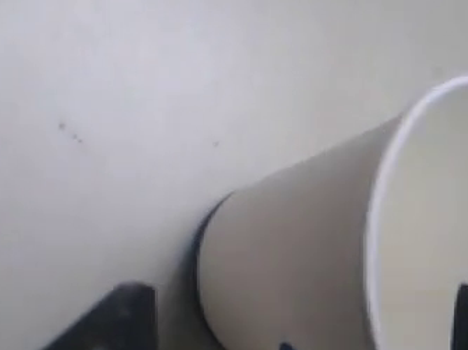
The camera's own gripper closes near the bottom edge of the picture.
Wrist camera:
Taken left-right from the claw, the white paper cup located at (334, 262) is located 0.4 cm to the right.
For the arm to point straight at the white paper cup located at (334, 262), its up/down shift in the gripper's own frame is 1.3 cm up.
